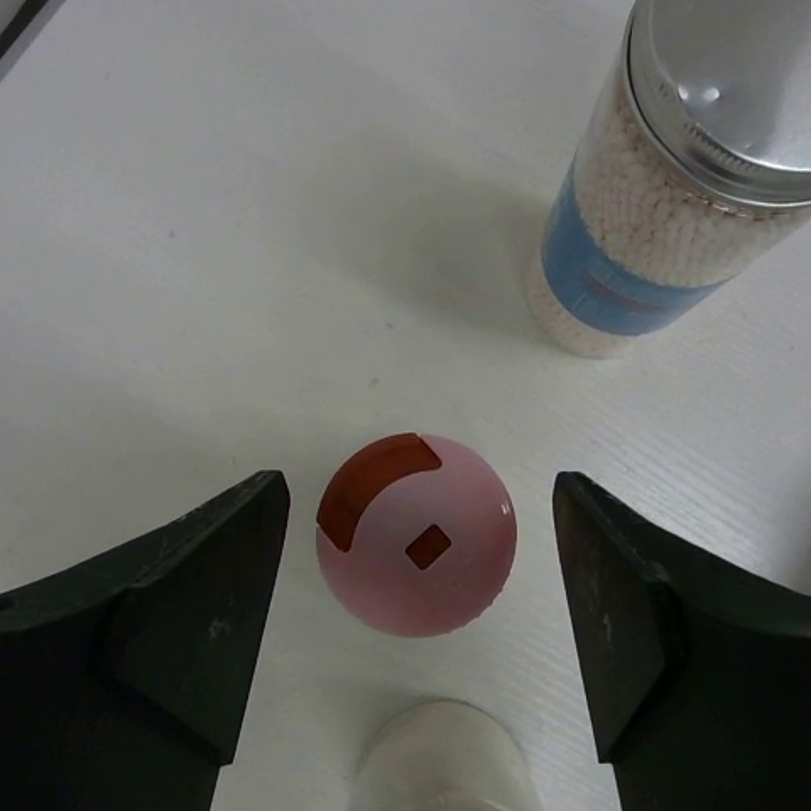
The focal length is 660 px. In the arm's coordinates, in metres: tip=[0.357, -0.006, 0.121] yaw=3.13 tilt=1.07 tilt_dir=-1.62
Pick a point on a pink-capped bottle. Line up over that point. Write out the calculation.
Pink-capped bottle: pixel (414, 534)
Going straight down, the gripper lands at: (417, 488)
Gap right in the image ≈ 0.000 m
Gap up in the image ≈ -0.010 m
Image right, in the arm's axes = (cos(yaw), sin(yaw)) = (cos(3.13), sin(3.13)) = (-1.000, 0.012)
Image up, in the arm's axes = (-sin(yaw), cos(yaw)) = (-0.012, -1.000)
Move = gap right × image right + gap up × image up = 0.000 × (-1.000, 0.012) + (-0.010) × (-0.012, -1.000) = (0.000, 0.010) m
Target = tip + move = (0.357, -0.006) + (0.000, 0.010) = (0.357, 0.004) m
Distance to move = √(0.000² + 0.010²) = 0.010 m
Lined up to begin with (within 0.02 m)? 0.010 < 0.02, so yes
